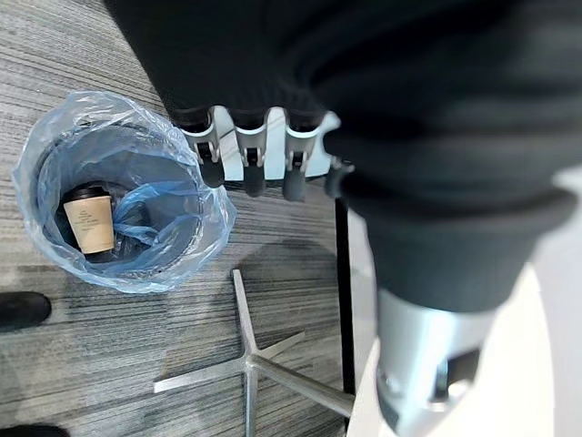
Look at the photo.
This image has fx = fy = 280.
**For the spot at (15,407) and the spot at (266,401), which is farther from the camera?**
Between the spot at (15,407) and the spot at (266,401), the more distant from the lens is the spot at (266,401).

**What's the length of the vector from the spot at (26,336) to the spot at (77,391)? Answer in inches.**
The spot at (77,391) lies at a distance from the spot at (26,336) of about 5.2 inches.

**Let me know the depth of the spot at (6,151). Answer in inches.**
The spot at (6,151) lies at roughly 18.7 inches from the camera.

